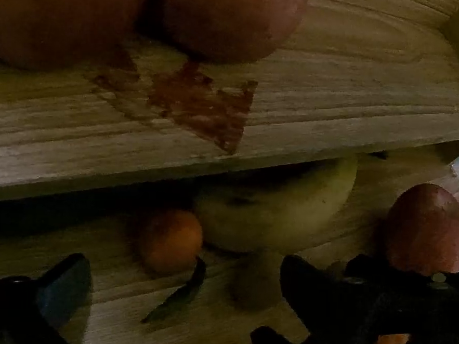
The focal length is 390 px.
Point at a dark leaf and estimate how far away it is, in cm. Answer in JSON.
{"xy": [175, 295], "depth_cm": 16.9}
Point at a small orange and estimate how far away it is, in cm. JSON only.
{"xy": [170, 238], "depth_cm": 16.2}
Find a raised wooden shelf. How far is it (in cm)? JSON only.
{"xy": [337, 101], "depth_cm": 17.3}
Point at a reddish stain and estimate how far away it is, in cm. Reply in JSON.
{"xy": [202, 106], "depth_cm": 14.3}
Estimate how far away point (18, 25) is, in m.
0.10
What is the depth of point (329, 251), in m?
0.21
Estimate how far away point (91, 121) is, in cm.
12.5
